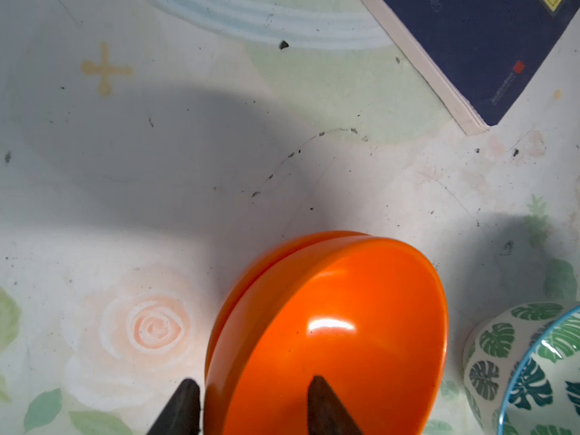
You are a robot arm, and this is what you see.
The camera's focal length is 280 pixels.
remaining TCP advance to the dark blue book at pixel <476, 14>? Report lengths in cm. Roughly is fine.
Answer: Roughly 13 cm
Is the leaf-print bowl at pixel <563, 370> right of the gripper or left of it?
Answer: Right
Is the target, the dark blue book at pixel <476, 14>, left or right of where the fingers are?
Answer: Right
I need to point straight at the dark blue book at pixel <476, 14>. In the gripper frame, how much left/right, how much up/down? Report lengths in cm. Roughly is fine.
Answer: 13 cm to the right, 11 cm up
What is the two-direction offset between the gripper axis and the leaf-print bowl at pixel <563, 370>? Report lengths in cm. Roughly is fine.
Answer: 23 cm to the right, 10 cm down
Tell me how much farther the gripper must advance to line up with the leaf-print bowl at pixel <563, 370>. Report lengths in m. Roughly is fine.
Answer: Roughly 0.07 m
